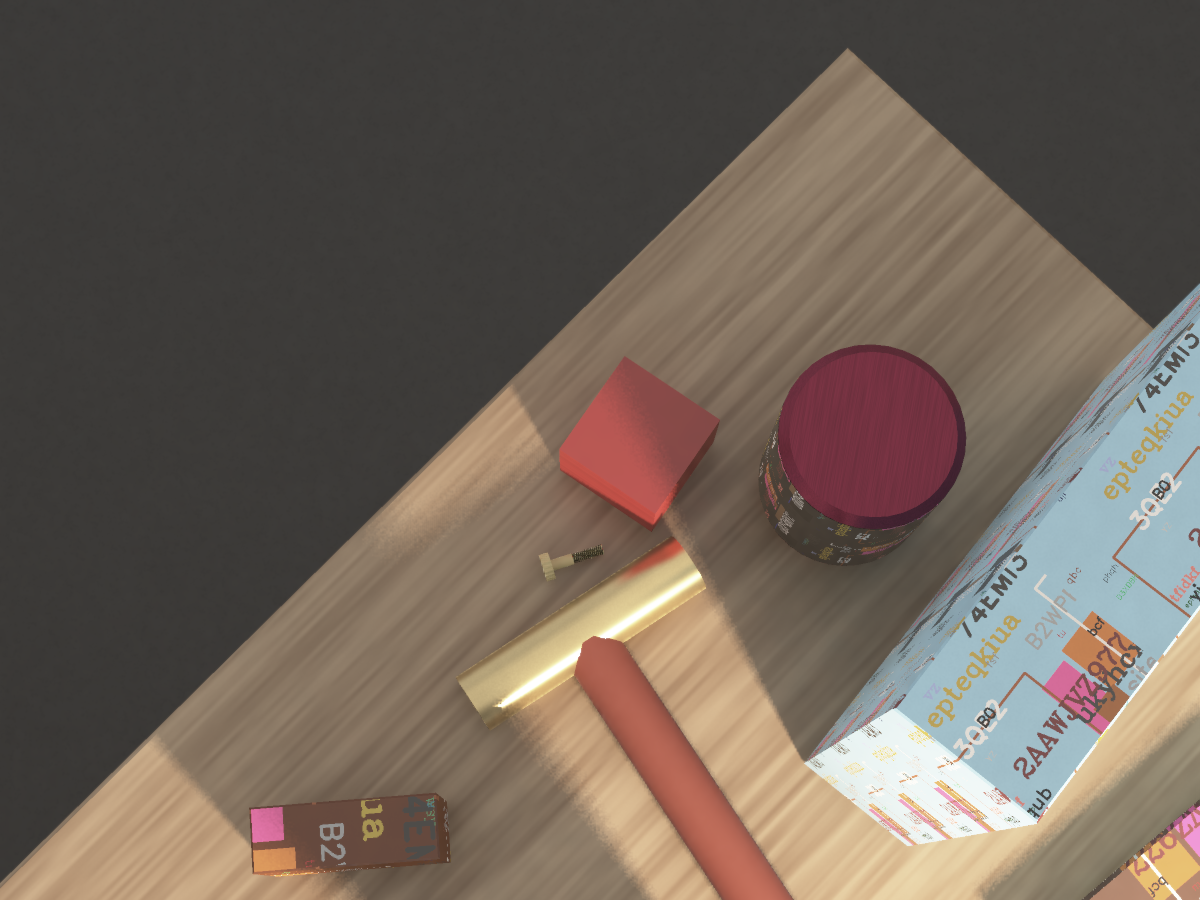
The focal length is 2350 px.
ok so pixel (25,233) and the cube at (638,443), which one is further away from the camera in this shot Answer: It would be pixel (25,233).
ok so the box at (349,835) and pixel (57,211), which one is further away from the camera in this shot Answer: It would be pixel (57,211).
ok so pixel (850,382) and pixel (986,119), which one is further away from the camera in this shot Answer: It would be pixel (986,119).
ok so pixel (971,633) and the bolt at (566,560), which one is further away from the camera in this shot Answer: It would be the bolt at (566,560).
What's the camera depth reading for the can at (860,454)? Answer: About 91.9 centimetres.
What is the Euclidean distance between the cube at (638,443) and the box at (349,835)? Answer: 20.1 centimetres
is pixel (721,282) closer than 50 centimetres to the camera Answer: nope
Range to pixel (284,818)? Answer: That's 91.7 centimetres.
